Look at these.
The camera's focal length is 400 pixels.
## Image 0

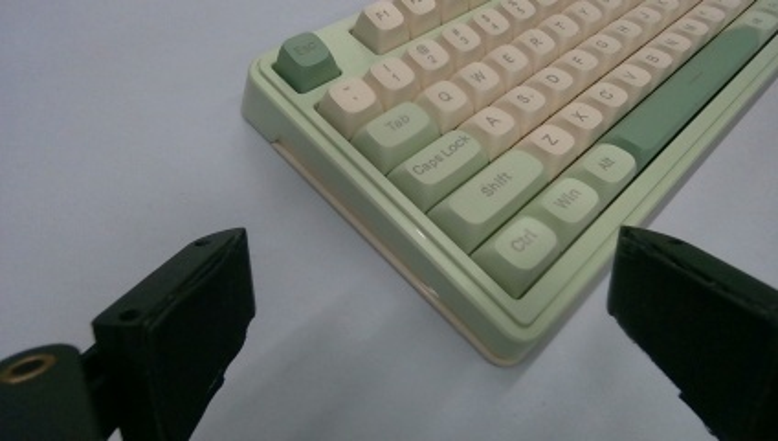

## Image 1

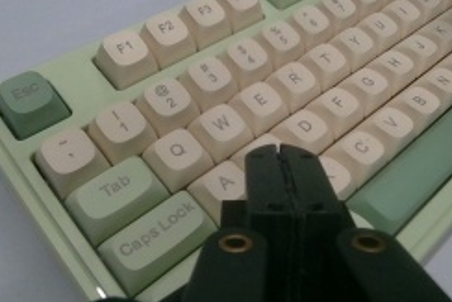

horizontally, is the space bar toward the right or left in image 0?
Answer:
Right
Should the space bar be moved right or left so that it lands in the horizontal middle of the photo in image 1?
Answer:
Left
